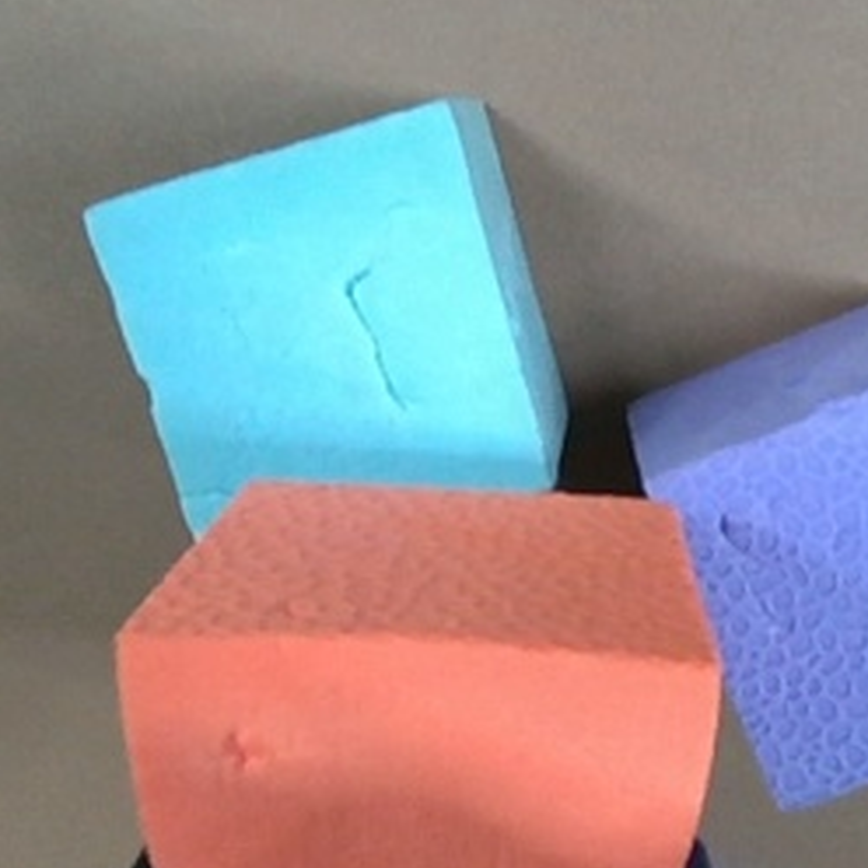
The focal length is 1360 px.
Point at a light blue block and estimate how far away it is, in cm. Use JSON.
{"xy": [327, 299], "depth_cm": 20.0}
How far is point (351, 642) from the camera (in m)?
0.127
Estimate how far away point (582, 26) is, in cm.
24.9
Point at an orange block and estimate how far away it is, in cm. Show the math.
Location: (418, 708)
Edges: (146, 829), (684, 855)
Size in the image = √((684 − 146)² + (855 − 829)²) = 539 px
Real size ≈ 5.3 cm
Depth = focal length × real size ÷ size in the image = 1360 × 5.3 ÷ 539 = 13.4 cm
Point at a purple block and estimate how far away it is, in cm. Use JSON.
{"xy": [862, 481], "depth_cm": 20.4}
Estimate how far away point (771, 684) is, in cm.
21.3
